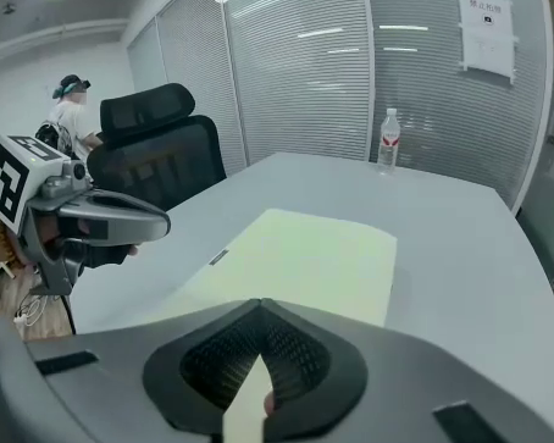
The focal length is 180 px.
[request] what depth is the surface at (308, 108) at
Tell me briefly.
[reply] Approximately 41.9 inches.
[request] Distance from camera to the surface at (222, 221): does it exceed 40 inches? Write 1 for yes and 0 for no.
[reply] 0
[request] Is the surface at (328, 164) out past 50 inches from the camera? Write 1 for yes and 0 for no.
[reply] 0
